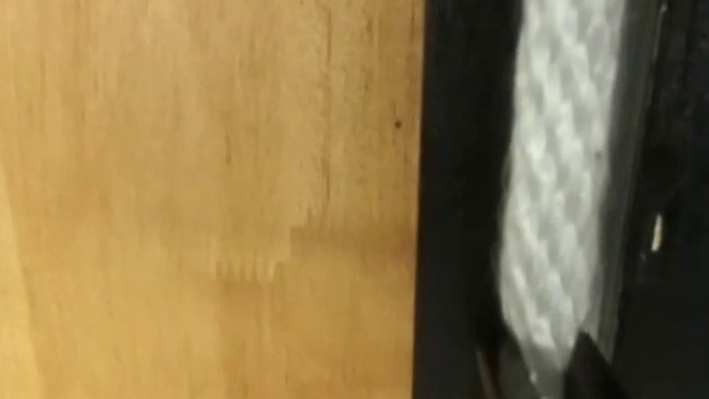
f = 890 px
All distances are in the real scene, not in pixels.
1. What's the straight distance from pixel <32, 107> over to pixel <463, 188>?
12.4 centimeters
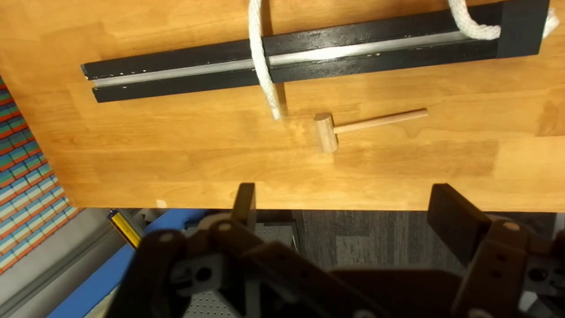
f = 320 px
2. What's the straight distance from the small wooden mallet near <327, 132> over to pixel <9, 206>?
94.5 centimeters
